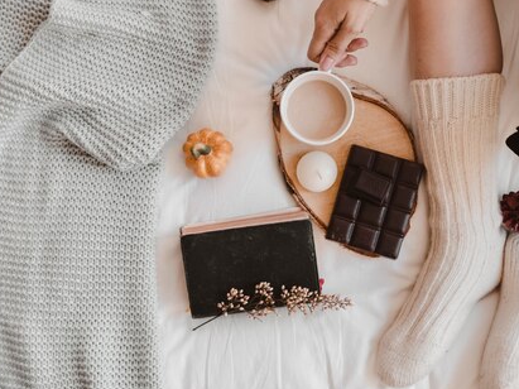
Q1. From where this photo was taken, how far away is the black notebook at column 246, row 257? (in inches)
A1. about 40.9 inches

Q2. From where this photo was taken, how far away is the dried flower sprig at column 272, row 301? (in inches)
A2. about 40.5 inches

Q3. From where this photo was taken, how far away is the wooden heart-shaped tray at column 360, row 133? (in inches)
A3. about 42.0 inches

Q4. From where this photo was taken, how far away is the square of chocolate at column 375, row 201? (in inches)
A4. about 41.1 inches

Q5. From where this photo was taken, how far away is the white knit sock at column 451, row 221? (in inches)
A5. about 41.2 inches

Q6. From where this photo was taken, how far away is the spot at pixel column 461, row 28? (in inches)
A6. about 39.8 inches

